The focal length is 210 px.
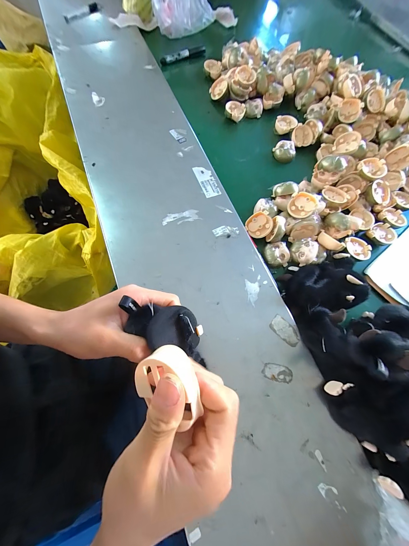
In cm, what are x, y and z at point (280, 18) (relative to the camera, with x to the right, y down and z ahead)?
(35.6, -118.9, 96.9)

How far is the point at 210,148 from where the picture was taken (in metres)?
0.487

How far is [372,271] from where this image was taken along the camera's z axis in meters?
0.389

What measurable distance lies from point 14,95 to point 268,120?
786 millimetres

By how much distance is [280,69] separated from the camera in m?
0.531

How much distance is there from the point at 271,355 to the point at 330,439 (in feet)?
0.400

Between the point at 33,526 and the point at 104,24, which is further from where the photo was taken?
the point at 104,24

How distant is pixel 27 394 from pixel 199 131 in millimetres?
599

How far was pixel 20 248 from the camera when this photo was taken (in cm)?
48.6

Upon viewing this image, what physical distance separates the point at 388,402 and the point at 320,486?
135 mm

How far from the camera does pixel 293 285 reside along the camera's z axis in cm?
34.4

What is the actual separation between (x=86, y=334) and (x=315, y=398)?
30.4cm

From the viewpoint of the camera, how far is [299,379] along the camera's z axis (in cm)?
29.7

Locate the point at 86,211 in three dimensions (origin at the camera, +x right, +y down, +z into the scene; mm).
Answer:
(-374, -195, 656)

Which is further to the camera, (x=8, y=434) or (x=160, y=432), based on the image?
(x=8, y=434)

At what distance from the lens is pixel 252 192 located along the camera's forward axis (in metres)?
0.449

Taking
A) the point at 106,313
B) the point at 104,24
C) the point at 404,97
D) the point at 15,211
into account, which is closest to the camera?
the point at 106,313

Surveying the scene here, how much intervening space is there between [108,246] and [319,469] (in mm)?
430

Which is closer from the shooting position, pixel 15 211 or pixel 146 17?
pixel 146 17

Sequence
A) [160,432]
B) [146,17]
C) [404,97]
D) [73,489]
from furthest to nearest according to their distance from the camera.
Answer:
[146,17]
[404,97]
[73,489]
[160,432]

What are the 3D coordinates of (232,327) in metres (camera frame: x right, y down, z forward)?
(0.043, 0.084, 0.316)

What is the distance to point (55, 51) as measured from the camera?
520 millimetres

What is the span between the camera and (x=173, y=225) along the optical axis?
14.78 inches
